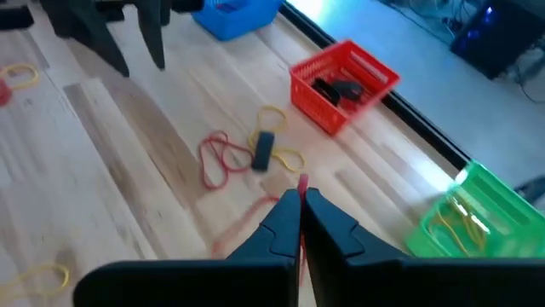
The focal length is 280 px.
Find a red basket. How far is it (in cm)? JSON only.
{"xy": [343, 63], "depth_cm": 47.1}
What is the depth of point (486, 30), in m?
2.256
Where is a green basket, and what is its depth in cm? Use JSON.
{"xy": [509, 223], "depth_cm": 35.2}
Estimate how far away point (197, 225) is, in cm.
29.1
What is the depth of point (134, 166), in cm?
31.2
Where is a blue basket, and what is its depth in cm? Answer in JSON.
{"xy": [230, 17], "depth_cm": 43.1}
